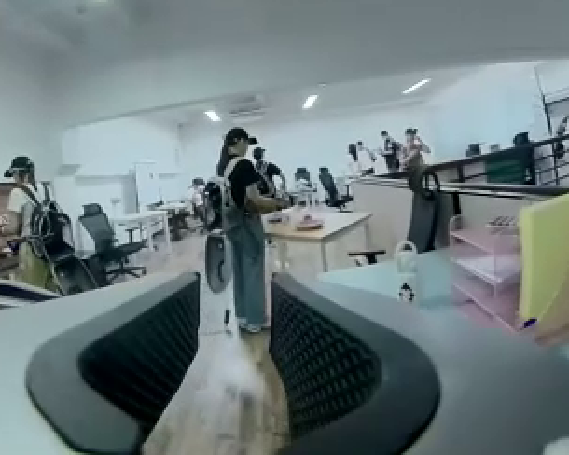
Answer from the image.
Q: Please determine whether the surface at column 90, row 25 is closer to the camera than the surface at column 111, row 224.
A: yes
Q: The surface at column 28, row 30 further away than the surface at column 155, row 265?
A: no
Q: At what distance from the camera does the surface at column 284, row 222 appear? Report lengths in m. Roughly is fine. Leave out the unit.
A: 2.7
